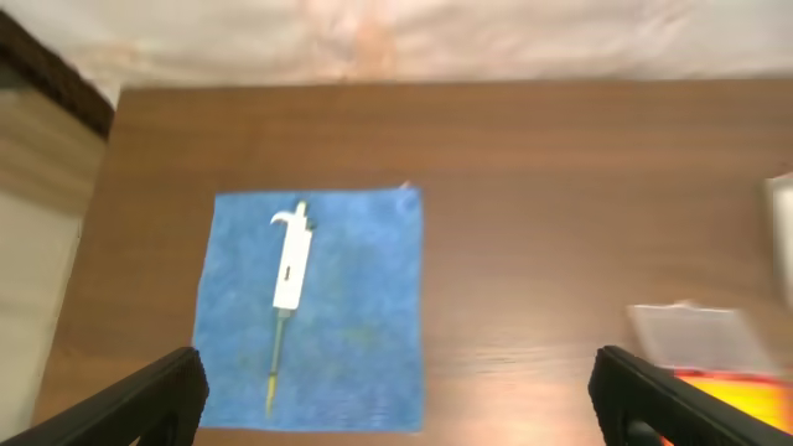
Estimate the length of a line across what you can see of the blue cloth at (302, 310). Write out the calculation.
Real size ≈ 29.3 cm
Edges: (196, 311), (417, 310)
Apparent size = √((417 − 196)² + (311 − 310)²) = 221 px
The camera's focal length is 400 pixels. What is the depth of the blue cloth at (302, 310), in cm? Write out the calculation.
Depth = focal length × real size / apparent size = 400 × 29.3 / 221 = 53.0 cm
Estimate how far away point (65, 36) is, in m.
0.56
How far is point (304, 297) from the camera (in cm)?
52.8
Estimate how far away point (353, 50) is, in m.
0.57
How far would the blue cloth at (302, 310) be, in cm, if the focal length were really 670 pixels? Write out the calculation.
Depth = focal length × real size / apparent size = 670 × 29.3 / 221 = 88.8 cm
